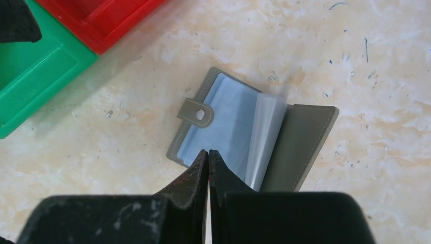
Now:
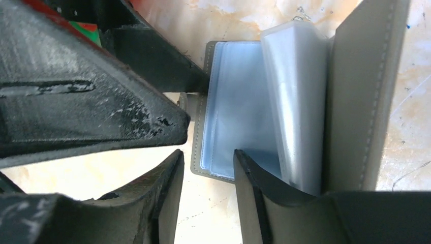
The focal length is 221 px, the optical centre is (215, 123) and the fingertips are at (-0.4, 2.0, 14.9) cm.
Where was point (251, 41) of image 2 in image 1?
[241, 84]
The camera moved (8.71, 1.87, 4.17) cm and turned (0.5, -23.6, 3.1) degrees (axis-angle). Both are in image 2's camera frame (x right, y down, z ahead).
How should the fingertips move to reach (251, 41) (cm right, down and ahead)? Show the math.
In image 1: (241, 84)
Lens distortion: small
Corrected for the turn = (241, 84) rotated by (-0.5, 23.6, -3.1) degrees = (341, 76)
Parallax in x = 341 − 251 = 90 px
Pixels from centre = 341 − 215 = 126 px
Depth = (focal length × move right − pixels from centre × move ahead) ÷ parallax = (221 × 8.71 − 126 × 4.17) ÷ 90 = (1924.91 − 525.42) ÷ 90 = 1399.49 ÷ 90 = 15.5 cm
Right of the camera = (x − centre x) × depth ÷ focal length = (251 − 215) × 15.5 ÷ 221 = 2.5 cm
Down from the camera = (y − centre y) × depth ÷ focal length = (41 − 123) × 15.5 ÷ 221 = -5.8 cm
From the fingertips = (right, down, depth) − fingertips = (2.5, -5.8, 15.5) − (-0.4, 2.0, 14.9) = (2.9, -7.8, 0.6) cm
Is that point where the fingertips would close? no
